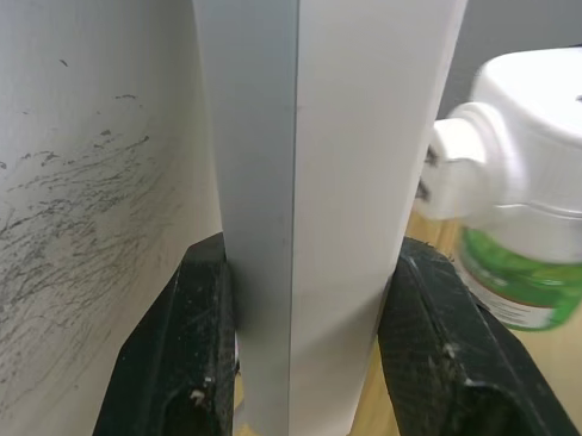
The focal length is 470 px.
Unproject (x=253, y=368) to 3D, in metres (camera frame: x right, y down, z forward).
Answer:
(-0.008, 0.031, 0.096)

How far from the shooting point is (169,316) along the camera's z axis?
0.067 meters

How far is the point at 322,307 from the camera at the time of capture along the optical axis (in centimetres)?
8.0

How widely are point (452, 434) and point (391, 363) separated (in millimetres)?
19

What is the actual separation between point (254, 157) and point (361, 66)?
0.018m

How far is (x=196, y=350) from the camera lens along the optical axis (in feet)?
0.206

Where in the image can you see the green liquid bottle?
(525,281)

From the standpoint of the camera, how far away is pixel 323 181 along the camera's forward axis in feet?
0.212

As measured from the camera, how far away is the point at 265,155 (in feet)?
0.209

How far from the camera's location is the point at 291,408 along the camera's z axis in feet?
0.336

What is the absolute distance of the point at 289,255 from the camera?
0.072m

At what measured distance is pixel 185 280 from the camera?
0.072 meters

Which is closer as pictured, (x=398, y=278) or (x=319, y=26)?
(x=319, y=26)

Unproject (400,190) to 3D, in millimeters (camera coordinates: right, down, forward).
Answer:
(15, -4, 67)

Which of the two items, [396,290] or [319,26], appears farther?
[396,290]

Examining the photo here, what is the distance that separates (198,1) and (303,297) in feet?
0.153

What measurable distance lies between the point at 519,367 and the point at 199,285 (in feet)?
0.148
